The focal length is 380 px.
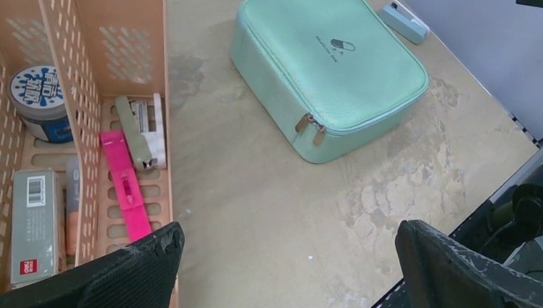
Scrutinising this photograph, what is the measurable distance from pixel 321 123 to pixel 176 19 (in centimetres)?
31.5

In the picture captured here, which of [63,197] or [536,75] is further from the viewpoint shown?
[536,75]

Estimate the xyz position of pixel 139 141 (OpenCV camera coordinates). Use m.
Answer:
(-0.157, -0.014, 0.480)

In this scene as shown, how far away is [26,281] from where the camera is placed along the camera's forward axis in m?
0.363

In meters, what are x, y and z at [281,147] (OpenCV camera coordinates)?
(0.016, -0.009, 0.559)

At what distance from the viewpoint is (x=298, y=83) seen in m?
0.507

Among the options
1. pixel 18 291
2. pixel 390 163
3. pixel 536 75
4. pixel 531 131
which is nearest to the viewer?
pixel 18 291

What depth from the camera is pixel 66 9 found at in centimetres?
35.3

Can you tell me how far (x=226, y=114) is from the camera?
0.566 metres

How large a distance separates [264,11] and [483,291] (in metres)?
0.532

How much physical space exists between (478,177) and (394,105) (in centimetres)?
22.9

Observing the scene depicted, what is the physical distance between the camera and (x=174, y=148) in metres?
0.522

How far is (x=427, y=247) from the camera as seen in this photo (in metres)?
0.122

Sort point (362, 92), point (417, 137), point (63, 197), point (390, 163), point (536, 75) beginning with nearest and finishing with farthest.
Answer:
point (63, 197) → point (362, 92) → point (390, 163) → point (417, 137) → point (536, 75)

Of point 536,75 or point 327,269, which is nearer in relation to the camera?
point 327,269

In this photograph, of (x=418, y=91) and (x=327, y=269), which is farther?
(x=418, y=91)

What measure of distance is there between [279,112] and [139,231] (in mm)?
239

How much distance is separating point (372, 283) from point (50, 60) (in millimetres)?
469

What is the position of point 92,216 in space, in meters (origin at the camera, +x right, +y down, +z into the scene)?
(-0.190, 0.067, 0.428)

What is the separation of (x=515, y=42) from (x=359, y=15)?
35.2 centimetres

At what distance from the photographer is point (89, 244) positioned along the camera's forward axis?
40.4 centimetres

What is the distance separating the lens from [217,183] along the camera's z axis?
51.1 cm

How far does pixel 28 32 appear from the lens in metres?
0.416
